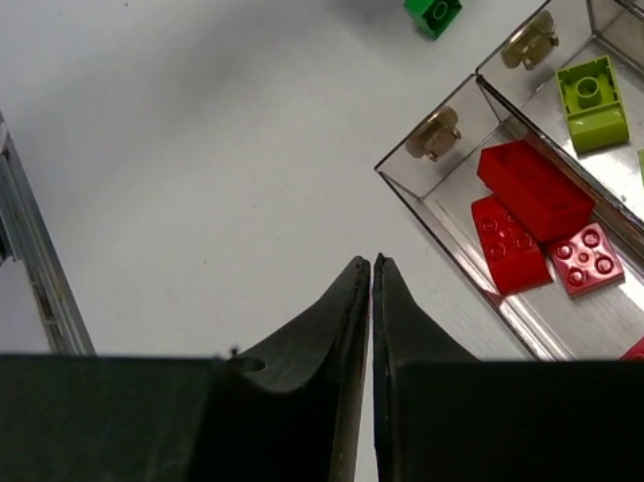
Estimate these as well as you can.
Operator: To put the small dark green lego at <431, 4> on the opposite side of the small green brick at <588, 85> in the camera's view, should it be moved left or right?
Robot: Right.
Operator: If the image were flipped horizontally, which would be further left, the small green brick at <588, 85> or the small dark green lego at <431, 4>?
Robot: The small green brick.
